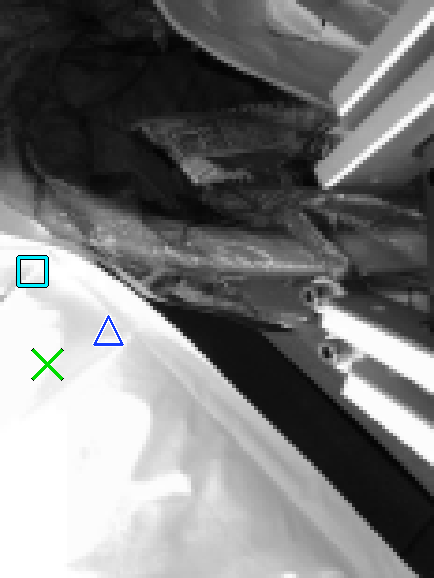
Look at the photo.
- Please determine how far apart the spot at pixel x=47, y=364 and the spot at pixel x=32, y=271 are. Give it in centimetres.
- 10.5 cm.
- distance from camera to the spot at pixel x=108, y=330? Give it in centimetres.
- 30.4 cm.
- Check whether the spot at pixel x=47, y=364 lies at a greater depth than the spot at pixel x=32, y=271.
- No.
